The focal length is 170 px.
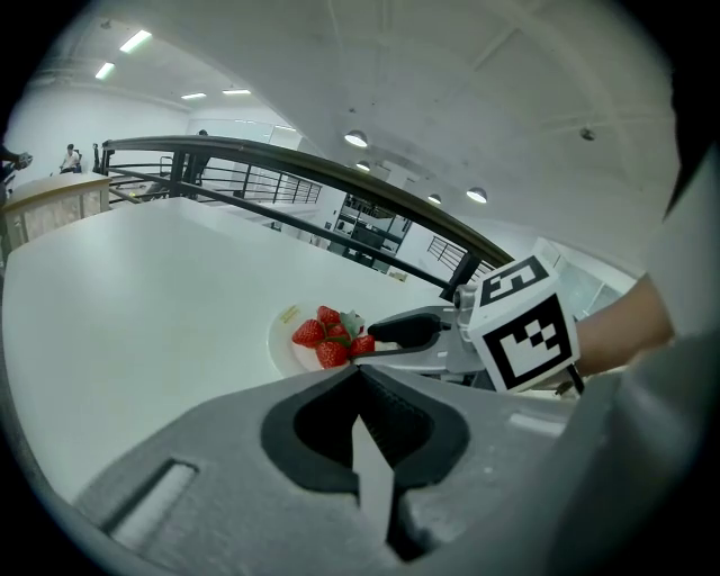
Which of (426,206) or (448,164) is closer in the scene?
(426,206)

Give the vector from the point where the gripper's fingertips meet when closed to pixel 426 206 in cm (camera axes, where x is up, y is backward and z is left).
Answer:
(32.8, -42.3, -22.2)

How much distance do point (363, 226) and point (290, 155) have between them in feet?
29.481

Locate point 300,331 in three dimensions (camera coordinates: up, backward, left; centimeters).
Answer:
(-5.7, -20.3, 7.4)

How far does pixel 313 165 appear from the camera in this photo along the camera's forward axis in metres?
0.486

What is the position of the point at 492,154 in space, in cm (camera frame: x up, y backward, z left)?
(324.9, -293.3, -325.9)

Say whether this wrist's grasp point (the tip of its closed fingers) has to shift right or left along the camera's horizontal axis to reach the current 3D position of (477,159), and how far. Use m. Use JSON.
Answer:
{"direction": "right", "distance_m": 3.176}

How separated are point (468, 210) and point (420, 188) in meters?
2.426

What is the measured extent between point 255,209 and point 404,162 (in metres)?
7.126

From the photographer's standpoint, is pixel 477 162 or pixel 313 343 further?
pixel 477 162

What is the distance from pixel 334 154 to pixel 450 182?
5.147 metres

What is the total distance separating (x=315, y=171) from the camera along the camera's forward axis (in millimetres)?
496

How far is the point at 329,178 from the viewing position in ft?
1.670

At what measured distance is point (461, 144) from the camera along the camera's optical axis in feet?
10.710

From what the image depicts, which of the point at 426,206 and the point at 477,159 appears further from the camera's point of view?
the point at 477,159

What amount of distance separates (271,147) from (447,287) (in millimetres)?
862

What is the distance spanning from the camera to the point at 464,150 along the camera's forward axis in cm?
342.7

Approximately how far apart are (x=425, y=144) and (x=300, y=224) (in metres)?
5.718

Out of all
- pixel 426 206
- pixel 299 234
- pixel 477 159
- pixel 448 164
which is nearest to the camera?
pixel 426 206

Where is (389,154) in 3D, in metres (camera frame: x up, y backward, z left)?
(5.117, -5.611, -1.155)

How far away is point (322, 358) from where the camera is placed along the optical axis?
18.8 cm

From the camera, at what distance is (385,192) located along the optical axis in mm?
518

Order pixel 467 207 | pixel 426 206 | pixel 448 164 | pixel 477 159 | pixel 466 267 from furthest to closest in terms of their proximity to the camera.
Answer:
1. pixel 467 207
2. pixel 448 164
3. pixel 477 159
4. pixel 466 267
5. pixel 426 206

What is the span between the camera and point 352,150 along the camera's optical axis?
20.374ft

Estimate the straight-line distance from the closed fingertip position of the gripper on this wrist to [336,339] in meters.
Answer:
0.104

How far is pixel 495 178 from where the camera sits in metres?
3.679
